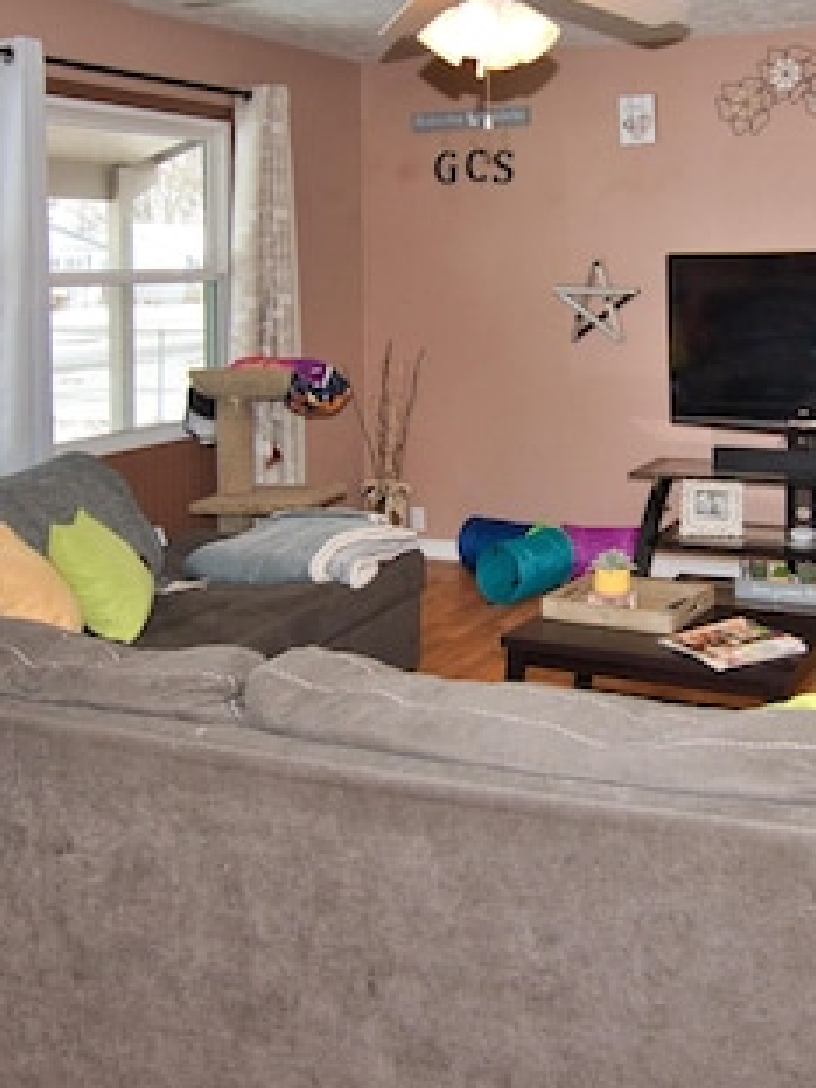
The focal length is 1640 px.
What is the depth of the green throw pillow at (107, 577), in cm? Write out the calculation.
Endpoints: (74, 512), (139, 639)
Physical span ≈ 38.6 cm
Span in pixels = sqrt((139 - 74)^2 + (639 - 512)^2) = 143 px
Distance from the camera = focal length * physical span / span in pixels = 1640 * 38.6 / 143 = 442.7 cm
